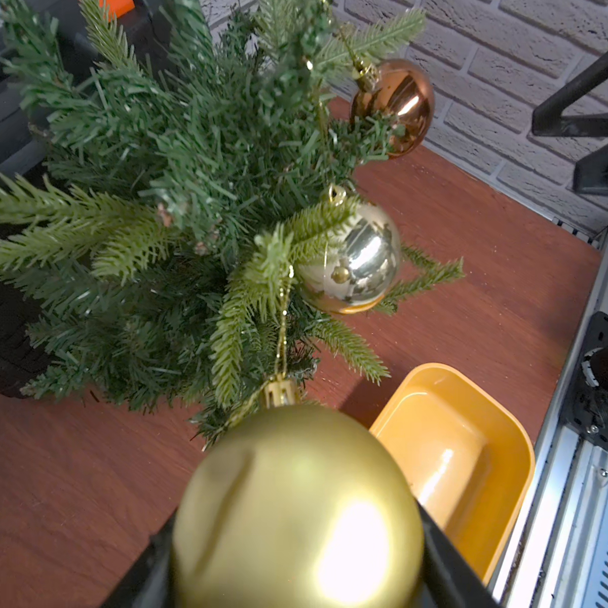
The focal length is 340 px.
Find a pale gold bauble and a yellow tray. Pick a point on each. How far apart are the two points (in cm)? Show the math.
Pale gold bauble: at (346, 279), depth ≈ 15.7 cm
Yellow tray: at (458, 444), depth ≈ 44.1 cm
Gap across the image ≈ 25.1 cm
Depth gap = 44.1 − 15.7 = 28.4 cm
Straight-line distance = √(gap across the image² + depth gap²) = √(25.1² + 28.4²) = 37.9 cm
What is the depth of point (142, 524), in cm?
37.1
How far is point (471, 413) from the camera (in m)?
0.438
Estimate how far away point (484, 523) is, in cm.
37.8
